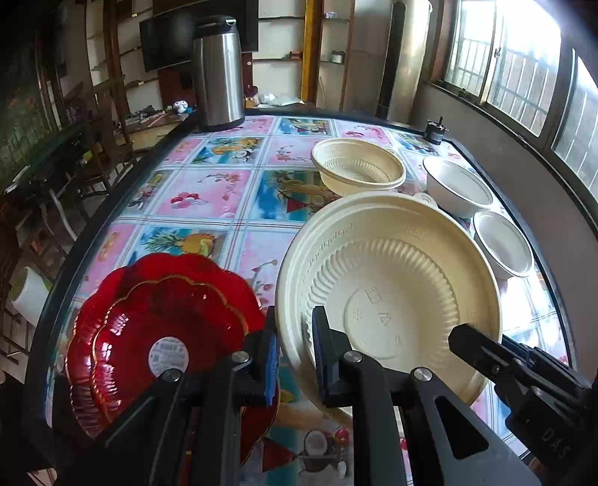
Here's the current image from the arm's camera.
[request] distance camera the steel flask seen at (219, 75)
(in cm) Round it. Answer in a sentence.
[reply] From the lens, the steel flask seen at (219, 75) is about 39 centimeters away.
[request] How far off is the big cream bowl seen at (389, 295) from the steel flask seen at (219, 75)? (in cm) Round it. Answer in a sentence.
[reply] Measured in 3D, the distance from the steel flask seen at (219, 75) to the big cream bowl seen at (389, 295) is 55 centimeters.
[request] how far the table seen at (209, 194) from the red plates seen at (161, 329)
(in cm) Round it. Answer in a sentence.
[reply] The actual distance between the table seen at (209, 194) and the red plates seen at (161, 329) is close to 21 centimeters.
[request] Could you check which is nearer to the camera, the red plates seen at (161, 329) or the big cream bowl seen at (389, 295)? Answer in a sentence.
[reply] In the comparison between the red plates seen at (161, 329) and the big cream bowl seen at (389, 295), the closer to the camera is the big cream bowl.
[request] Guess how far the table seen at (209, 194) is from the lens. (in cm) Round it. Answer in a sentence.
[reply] The z-distance from the camera to the table seen at (209, 194) is 32 centimeters.
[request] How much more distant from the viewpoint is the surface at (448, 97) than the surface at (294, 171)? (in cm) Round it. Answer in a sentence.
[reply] The difference in camera distance, the surface at (448, 97) minus the surface at (294, 171), is 83 centimeters.
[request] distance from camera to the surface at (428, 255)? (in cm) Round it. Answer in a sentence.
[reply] The photo places the surface at (428, 255) at a depth of 15 centimeters.
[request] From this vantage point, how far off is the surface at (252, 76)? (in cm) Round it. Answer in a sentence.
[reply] From the lens, the surface at (252, 76) is about 174 centimeters away.
